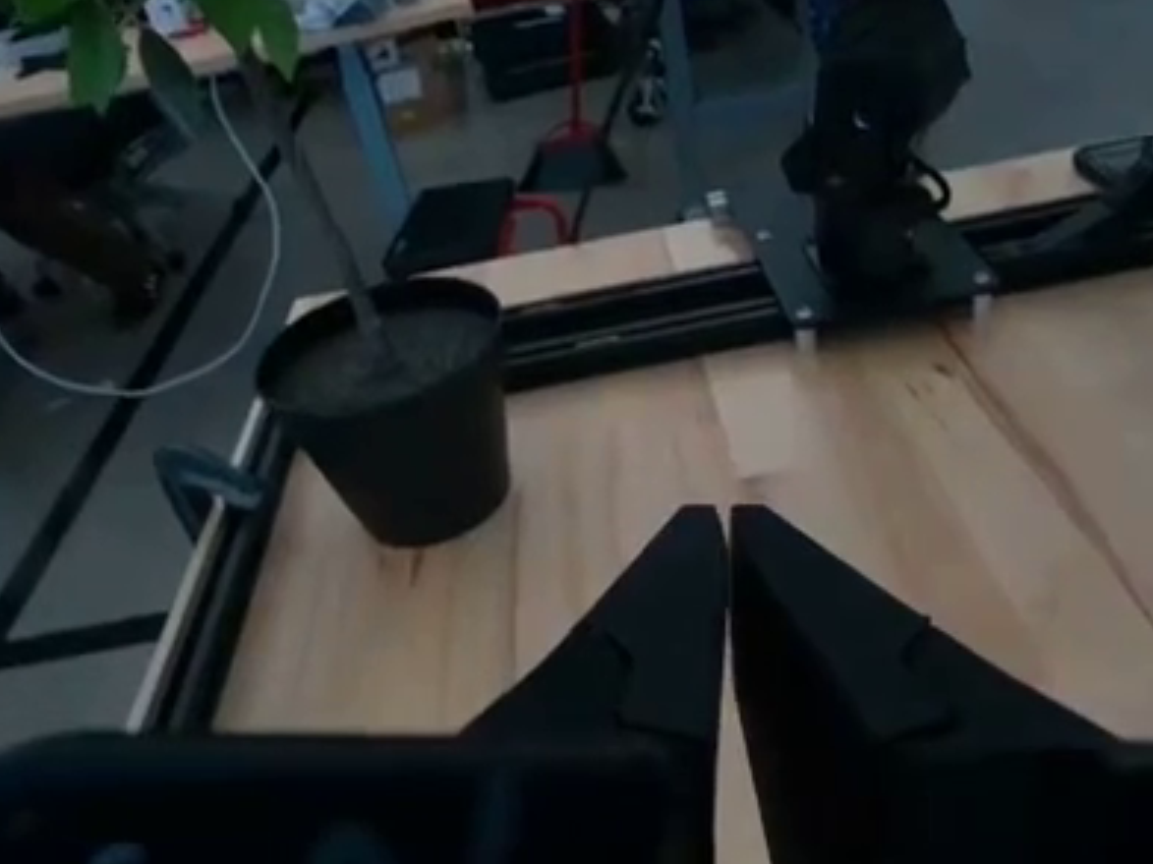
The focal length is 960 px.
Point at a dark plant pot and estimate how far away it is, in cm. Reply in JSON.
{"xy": [393, 423], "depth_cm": 42.3}
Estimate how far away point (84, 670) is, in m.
1.630
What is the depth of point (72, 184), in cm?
263.8
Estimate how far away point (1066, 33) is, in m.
3.333
